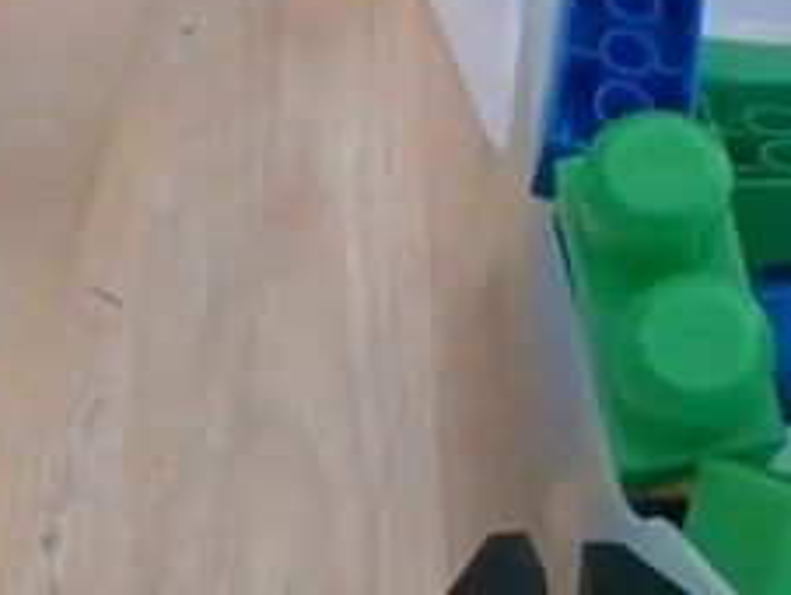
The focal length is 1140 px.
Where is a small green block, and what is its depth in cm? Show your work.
Location: (673, 316)
Endpoints: (625, 121), (706, 458)
Span in the image = sqrt((706 - 625)**2 + (458 - 121)**2) = 347 px
Physical span ~ 6.1 cm
Depth = focal length * physical span / span in the image = 1140 * 6.1 / 347 = 20.0 cm
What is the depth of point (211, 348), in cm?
28.0
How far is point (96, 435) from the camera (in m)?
0.257
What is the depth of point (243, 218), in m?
0.315
